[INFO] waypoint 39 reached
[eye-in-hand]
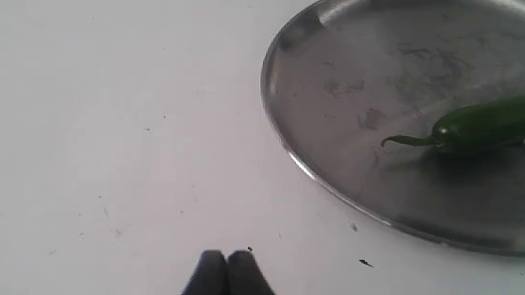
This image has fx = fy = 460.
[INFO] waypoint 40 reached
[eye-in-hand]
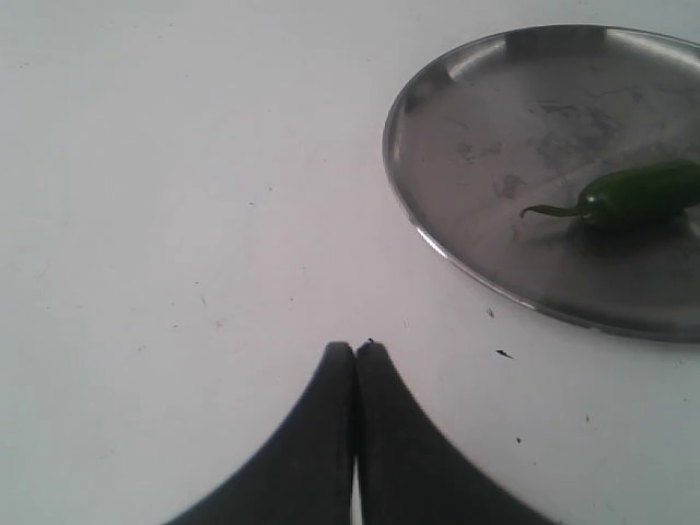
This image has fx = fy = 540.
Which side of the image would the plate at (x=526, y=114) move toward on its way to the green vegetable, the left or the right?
Right.
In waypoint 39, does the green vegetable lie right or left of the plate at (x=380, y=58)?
Right.
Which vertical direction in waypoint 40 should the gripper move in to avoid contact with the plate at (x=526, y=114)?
Down.
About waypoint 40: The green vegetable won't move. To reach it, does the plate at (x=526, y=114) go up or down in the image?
Down.
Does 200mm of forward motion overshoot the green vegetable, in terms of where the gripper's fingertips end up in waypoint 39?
Yep.
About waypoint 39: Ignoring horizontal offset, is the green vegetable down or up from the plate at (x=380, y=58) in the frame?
Down.
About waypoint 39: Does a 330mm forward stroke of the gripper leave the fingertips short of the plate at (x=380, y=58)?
Nope.
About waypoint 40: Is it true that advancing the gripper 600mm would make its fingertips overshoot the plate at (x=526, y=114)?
Yep.
